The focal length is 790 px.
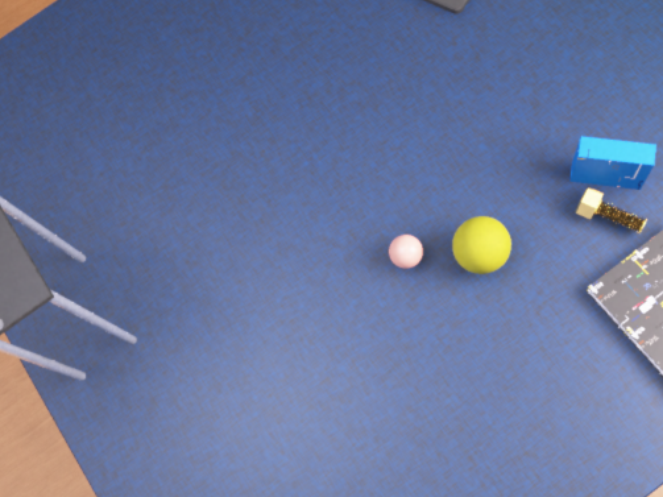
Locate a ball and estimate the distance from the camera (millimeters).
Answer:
(481, 244), 874 millimeters

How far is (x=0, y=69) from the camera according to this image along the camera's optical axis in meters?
1.13

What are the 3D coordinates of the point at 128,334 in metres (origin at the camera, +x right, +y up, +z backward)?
(-0.244, -0.104, -0.948)

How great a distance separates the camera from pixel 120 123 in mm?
1075

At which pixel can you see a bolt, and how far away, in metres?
(596, 206), 0.903 metres

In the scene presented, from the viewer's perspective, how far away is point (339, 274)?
3.140ft

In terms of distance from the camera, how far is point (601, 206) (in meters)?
0.91

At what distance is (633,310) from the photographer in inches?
34.41

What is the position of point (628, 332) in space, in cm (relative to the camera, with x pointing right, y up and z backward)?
(33.3, -9.5, -87.3)

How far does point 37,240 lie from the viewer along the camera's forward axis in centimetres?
103.6

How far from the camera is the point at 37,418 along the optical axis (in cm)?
180.8

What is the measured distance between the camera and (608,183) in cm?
93.5
